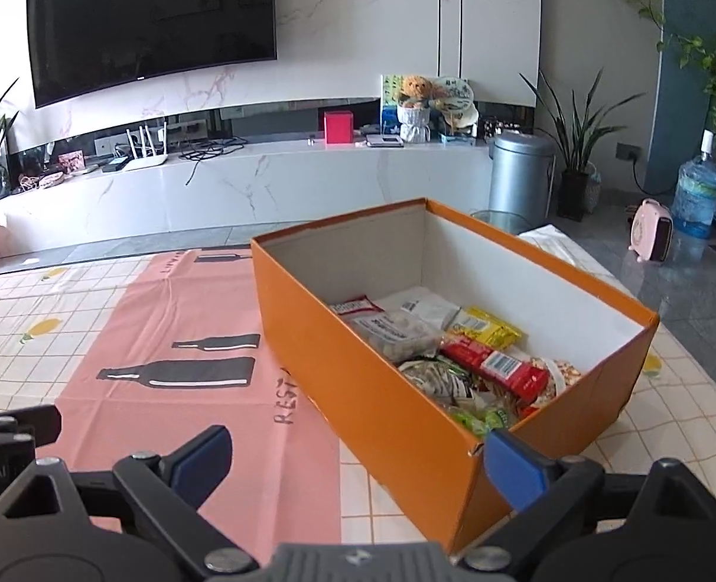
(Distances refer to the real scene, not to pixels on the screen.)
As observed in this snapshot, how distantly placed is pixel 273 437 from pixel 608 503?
301mm

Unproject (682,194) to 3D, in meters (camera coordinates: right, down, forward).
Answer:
(1.697, -0.547, 1.841)

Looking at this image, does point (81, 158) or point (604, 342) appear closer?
point (604, 342)

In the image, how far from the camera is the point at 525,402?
307 millimetres

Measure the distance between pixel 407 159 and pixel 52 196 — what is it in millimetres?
1612

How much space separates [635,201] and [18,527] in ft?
8.818

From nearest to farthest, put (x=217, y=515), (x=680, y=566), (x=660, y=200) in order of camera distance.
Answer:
(x=680, y=566), (x=217, y=515), (x=660, y=200)

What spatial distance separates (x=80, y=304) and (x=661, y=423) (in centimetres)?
70.9

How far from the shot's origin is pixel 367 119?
6.354 ft

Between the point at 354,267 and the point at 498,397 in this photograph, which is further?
the point at 354,267

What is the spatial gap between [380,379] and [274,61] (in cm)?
185.7

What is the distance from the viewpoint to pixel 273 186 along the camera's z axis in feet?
5.816

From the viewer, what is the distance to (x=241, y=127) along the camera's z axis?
192.2 cm

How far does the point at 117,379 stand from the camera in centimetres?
40.2

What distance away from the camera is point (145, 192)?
1720 mm

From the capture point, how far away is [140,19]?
1.470 meters

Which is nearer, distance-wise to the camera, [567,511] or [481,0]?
[567,511]

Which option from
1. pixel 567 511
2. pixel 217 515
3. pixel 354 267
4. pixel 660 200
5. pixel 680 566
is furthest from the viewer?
pixel 660 200

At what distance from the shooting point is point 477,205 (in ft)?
6.133

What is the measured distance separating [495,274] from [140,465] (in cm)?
40.8

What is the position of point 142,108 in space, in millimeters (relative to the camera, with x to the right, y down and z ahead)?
(-995, -868, 1770)

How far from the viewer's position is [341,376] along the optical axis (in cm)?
30.1

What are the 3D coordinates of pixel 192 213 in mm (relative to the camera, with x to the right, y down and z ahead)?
(-705, -342, 1788)
